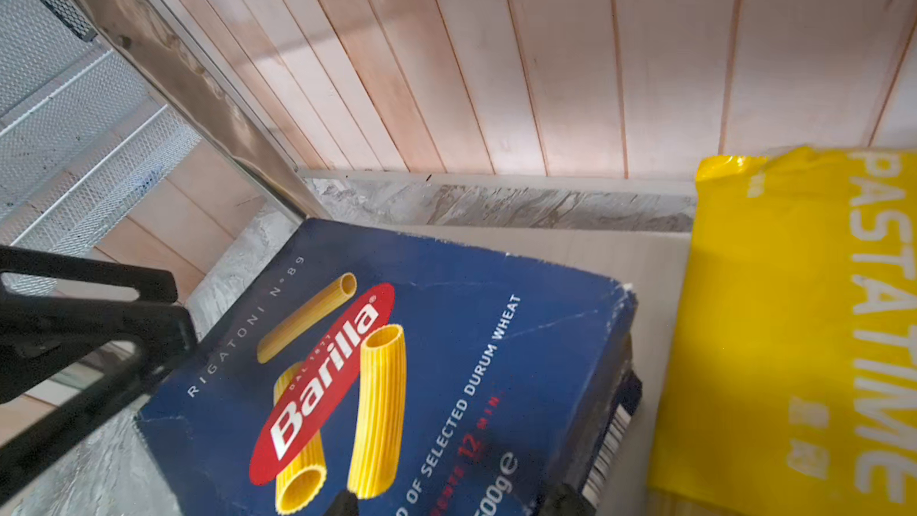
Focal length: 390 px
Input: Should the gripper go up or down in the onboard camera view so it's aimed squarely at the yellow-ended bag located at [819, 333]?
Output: up
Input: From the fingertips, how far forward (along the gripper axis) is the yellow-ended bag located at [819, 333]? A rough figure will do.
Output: approx. 45 millimetres
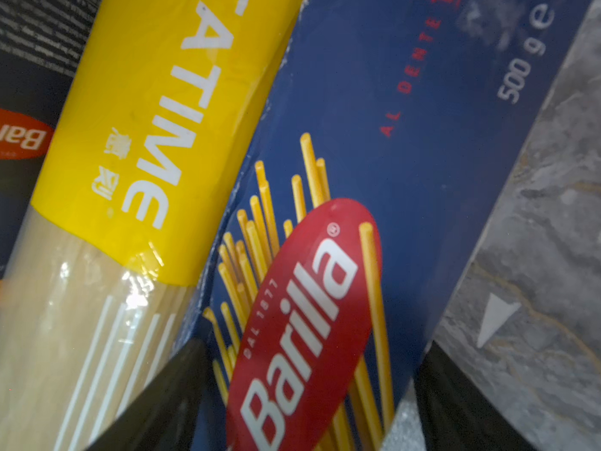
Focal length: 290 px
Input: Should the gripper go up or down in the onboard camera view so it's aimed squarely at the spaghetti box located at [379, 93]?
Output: up
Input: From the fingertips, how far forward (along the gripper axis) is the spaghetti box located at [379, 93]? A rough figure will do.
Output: approx. 12 millimetres
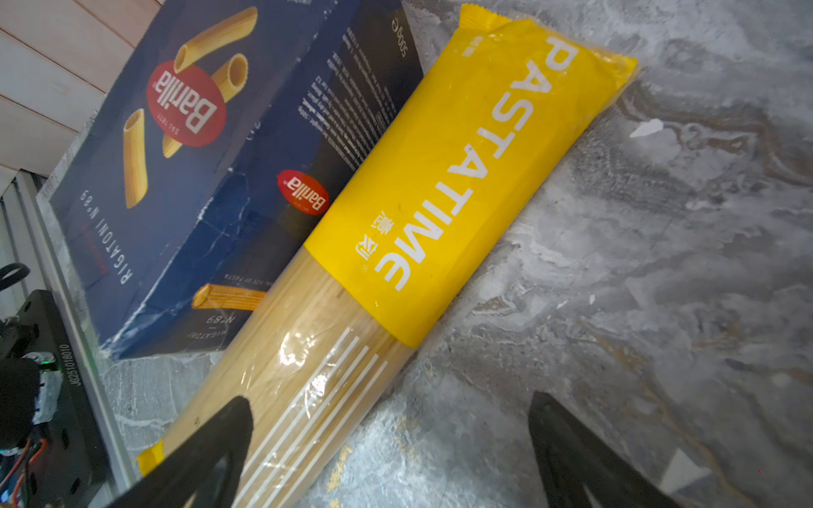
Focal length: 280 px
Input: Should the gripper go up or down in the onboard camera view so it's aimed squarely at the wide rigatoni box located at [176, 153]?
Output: up
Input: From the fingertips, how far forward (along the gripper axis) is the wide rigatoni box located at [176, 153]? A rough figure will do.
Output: approx. 82 millimetres
